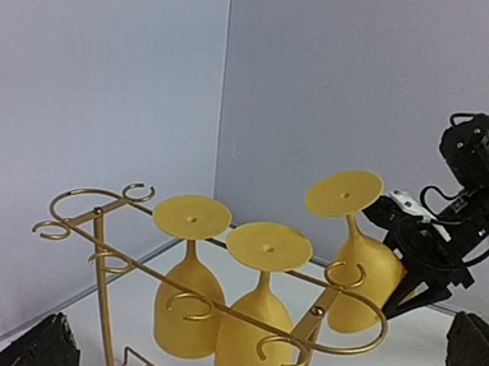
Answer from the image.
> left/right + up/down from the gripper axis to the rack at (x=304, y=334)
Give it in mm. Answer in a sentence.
Go 27 mm right and 161 mm down.
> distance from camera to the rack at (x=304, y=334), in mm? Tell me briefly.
Close to 275 mm.
